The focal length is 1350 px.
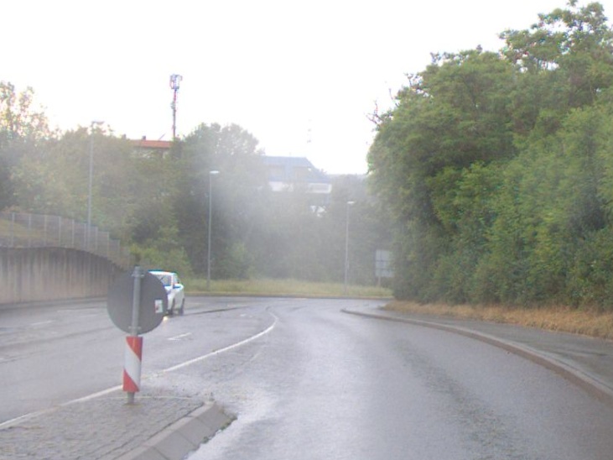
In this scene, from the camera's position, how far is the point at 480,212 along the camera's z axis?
169ft

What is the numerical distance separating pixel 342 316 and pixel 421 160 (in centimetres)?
4574

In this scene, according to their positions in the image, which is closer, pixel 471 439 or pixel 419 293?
pixel 471 439

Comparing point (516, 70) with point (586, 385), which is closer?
point (586, 385)

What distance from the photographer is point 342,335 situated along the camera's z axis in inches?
531

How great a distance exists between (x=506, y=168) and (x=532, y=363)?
32699 mm

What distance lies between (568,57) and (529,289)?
12053 mm

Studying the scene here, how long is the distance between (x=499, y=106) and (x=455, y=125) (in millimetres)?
3428

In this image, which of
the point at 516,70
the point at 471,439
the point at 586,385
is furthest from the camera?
the point at 516,70

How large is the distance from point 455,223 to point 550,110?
27.2ft

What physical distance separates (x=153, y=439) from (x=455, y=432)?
289 centimetres

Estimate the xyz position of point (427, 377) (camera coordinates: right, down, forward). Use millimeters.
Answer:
(1690, 1963, 18948)

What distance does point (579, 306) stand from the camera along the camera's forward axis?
105 feet

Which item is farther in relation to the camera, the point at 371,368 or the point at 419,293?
the point at 419,293

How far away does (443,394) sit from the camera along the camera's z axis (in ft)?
53.2

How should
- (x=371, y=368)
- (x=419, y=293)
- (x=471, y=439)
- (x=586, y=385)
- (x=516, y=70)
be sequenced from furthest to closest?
(x=419, y=293), (x=516, y=70), (x=371, y=368), (x=586, y=385), (x=471, y=439)

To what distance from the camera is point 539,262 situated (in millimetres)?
39851

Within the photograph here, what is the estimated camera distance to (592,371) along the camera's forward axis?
17.7 meters

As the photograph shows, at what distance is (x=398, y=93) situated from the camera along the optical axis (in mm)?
71636

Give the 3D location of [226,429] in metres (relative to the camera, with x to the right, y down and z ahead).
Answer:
(-0.75, 1.81, 13.14)

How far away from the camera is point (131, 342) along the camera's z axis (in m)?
13.4

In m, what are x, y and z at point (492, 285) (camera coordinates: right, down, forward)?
(6.45, 1.84, 46.75)

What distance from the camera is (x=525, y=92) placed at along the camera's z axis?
51097 millimetres
